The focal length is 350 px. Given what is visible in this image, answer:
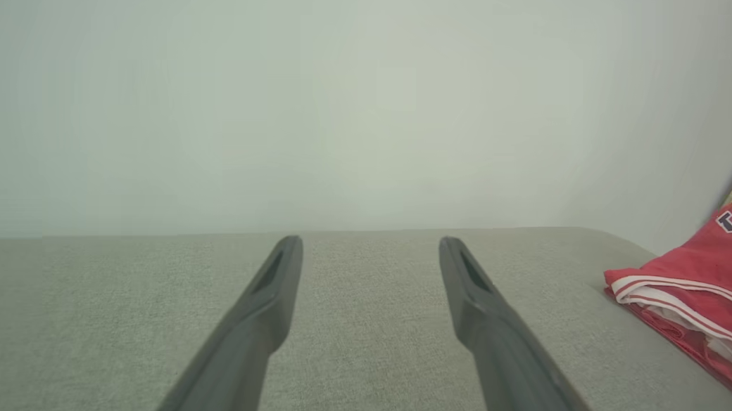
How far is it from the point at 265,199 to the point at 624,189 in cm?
84.8

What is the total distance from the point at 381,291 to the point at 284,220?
0.306 meters

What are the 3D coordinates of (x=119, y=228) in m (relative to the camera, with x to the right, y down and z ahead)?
(-0.343, 0.032, 0.460)

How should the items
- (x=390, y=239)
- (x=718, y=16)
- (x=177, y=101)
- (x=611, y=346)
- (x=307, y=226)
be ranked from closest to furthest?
1. (x=611, y=346)
2. (x=390, y=239)
3. (x=177, y=101)
4. (x=307, y=226)
5. (x=718, y=16)

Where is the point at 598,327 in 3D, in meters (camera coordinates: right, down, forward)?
(0.205, 0.107, 0.290)

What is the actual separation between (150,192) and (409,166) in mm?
399

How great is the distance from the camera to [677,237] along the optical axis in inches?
40.36

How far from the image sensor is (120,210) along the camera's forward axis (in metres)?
0.455

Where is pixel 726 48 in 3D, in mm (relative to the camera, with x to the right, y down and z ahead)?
(833, -366, 788)

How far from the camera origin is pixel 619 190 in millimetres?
834

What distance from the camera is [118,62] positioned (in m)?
0.401

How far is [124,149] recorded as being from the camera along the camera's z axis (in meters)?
0.433

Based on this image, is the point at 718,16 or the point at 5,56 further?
the point at 718,16

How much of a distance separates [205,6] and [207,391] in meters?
0.476

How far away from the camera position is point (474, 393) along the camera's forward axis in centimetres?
20.2

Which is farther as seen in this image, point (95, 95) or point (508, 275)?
point (95, 95)

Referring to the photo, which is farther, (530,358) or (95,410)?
(95,410)

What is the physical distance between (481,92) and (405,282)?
1.394ft

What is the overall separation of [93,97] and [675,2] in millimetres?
1009

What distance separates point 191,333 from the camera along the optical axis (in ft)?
0.673

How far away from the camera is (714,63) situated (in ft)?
2.598

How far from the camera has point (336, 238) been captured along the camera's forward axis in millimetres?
377

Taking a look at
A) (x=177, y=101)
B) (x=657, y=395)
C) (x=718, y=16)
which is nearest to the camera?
(x=657, y=395)
